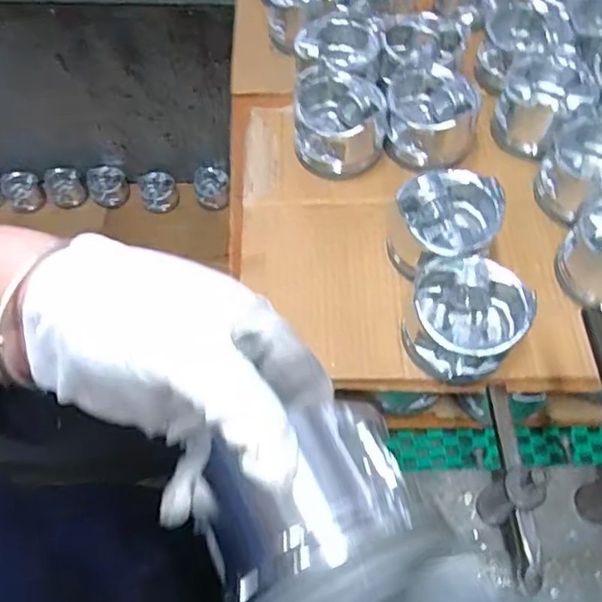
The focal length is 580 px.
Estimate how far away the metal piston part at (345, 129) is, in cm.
54.8
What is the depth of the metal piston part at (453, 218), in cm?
49.4
